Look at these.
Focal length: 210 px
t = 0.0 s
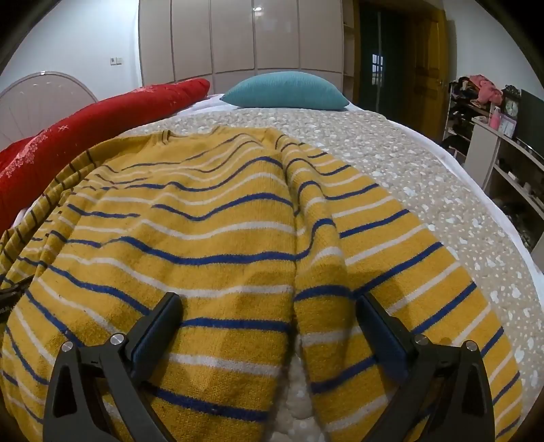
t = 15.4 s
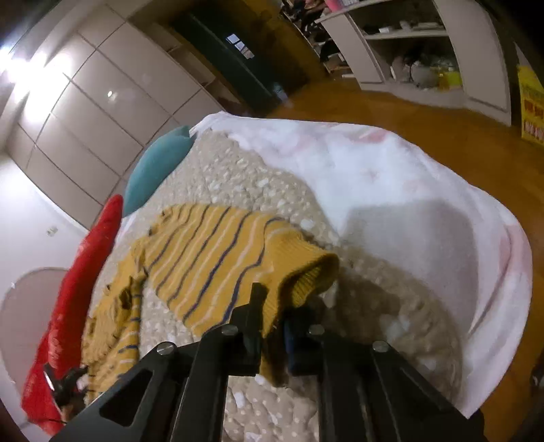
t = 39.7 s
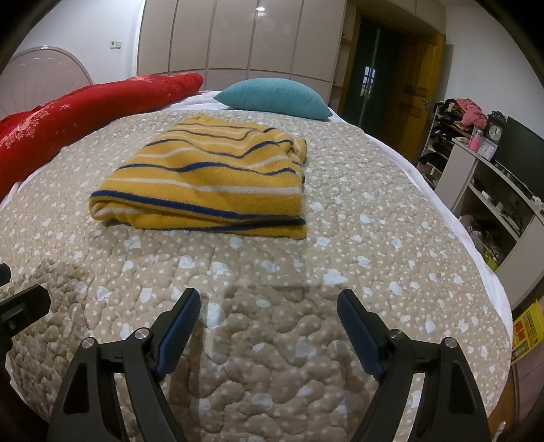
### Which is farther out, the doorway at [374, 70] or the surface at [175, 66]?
The doorway at [374, 70]

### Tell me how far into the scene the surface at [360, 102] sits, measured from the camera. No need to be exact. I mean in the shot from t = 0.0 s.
About 2320mm

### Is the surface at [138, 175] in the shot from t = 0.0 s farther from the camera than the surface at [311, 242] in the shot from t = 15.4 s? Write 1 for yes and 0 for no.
1

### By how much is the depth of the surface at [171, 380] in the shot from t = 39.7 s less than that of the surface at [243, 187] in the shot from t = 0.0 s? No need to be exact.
63mm

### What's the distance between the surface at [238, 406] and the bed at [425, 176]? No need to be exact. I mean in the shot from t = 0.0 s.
About 313mm

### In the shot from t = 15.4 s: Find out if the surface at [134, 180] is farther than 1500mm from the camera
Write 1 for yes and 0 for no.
0

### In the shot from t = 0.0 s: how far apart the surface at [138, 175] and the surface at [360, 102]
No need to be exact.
About 3127mm

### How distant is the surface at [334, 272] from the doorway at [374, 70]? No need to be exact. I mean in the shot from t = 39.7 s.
About 3475mm

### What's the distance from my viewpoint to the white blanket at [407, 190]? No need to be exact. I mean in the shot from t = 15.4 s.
About 124mm

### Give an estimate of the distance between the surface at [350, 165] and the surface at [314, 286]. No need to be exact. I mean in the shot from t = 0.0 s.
About 166mm

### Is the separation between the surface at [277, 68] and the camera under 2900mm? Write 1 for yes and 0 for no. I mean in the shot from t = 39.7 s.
1

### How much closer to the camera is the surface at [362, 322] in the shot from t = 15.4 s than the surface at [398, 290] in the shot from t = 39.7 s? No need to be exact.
48mm

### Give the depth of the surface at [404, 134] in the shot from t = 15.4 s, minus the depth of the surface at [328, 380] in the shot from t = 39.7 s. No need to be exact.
745mm

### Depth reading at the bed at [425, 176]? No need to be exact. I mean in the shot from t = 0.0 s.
About 219mm

